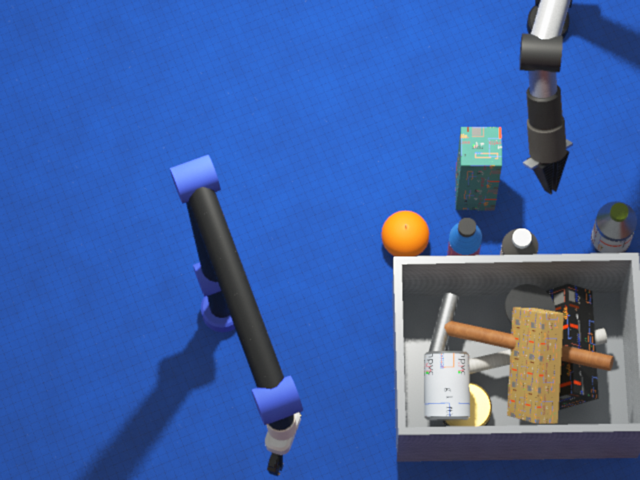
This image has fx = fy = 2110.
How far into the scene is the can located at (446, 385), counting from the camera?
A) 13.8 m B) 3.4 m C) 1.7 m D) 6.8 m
B) 3.4 m

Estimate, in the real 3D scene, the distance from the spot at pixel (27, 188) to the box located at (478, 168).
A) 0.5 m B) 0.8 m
B) 0.8 m

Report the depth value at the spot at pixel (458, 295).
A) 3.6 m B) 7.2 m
A) 3.6 m

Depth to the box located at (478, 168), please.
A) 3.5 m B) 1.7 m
A) 3.5 m

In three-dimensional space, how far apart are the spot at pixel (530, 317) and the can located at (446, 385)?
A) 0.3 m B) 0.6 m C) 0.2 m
C) 0.2 m

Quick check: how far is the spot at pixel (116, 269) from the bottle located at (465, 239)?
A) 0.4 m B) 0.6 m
B) 0.6 m

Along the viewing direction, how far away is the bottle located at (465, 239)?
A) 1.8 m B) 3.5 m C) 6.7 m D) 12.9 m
B) 3.5 m

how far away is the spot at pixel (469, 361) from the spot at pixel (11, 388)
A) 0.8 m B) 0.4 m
A) 0.8 m

